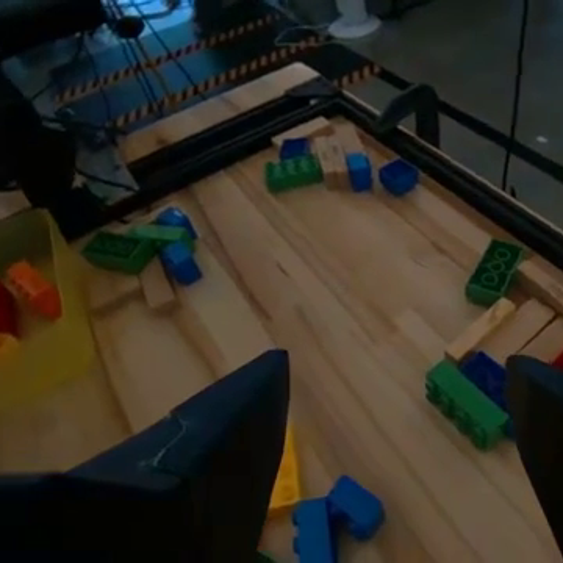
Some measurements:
In this image, the small blue block at pixel <355, 507> sits on the gripper's left.
The off-center distance of the yellow-orange block at pixel <285, 494> from the gripper centerline is 5.8 cm left.
To be level with the small blue block at pixel <355, 507>, the gripper must still advance 15.5 cm.
Looking through the wrist camera, the vertical separation between the gripper's forward line and the small blue block at pixel <355, 507> is 18.8 cm down.
